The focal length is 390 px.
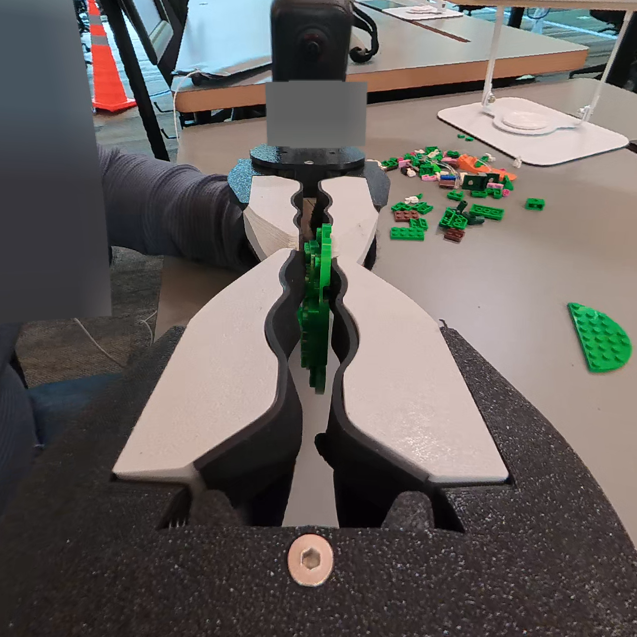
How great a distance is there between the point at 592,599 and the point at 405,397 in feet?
0.121

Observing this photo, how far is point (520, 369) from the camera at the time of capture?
26.9cm

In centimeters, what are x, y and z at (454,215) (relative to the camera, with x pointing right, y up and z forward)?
(13.8, 10.7, 38.8)

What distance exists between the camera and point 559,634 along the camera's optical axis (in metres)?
0.046

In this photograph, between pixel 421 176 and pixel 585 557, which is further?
pixel 421 176

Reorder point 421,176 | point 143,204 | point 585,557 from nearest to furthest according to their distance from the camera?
point 585,557 < point 143,204 < point 421,176

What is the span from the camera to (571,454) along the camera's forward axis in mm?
69

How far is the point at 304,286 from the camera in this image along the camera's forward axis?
131 millimetres

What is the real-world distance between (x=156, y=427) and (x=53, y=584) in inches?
0.96

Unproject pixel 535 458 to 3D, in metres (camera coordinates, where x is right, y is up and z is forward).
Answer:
(0.037, -0.023, 0.068)

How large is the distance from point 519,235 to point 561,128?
0.948ft

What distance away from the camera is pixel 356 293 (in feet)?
0.348

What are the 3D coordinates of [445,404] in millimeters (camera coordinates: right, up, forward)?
(24, -16, 76)

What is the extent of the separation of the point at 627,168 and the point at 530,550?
1.854ft

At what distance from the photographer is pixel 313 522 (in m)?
0.210

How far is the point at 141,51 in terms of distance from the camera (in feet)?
9.960

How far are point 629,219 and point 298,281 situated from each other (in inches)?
16.39

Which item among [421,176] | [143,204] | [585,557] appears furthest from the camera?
[421,176]

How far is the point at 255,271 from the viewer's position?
0.114 metres

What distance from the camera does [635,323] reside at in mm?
291

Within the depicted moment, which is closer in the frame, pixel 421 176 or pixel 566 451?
pixel 566 451

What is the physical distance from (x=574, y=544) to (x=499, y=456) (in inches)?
0.57
